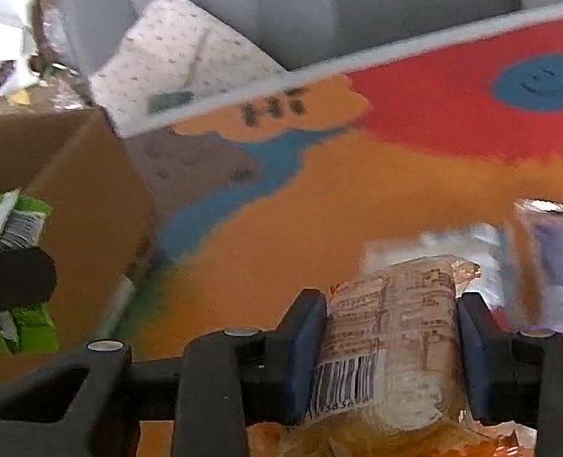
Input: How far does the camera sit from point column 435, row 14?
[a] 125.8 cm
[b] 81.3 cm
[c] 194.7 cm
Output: c
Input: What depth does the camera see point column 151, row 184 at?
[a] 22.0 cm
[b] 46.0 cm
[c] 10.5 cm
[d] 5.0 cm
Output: b
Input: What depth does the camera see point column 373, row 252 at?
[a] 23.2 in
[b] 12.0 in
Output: b
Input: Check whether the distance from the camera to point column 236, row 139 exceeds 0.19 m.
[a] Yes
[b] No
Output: a
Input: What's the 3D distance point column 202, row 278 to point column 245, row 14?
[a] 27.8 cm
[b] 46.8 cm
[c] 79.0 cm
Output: c
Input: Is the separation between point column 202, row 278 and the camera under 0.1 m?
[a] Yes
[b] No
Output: b
